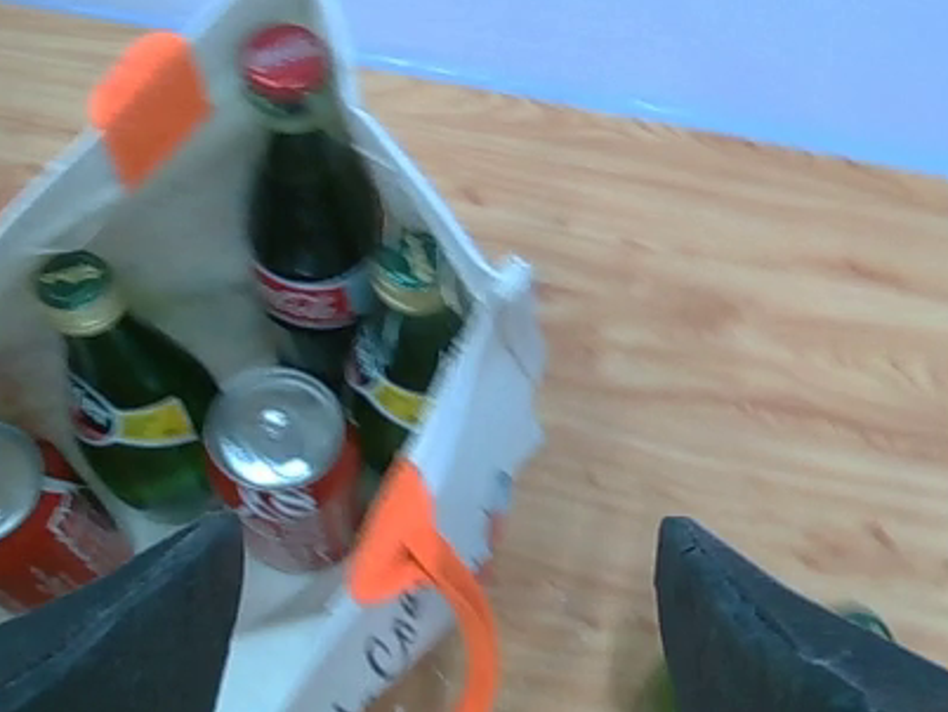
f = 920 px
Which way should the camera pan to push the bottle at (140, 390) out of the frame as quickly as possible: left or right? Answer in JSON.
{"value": "right"}
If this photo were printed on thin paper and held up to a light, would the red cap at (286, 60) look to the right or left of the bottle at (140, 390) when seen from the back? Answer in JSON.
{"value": "left"}
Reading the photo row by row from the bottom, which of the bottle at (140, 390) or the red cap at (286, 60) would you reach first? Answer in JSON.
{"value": "the bottle"}
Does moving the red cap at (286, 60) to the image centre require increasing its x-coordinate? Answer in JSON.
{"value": "yes"}
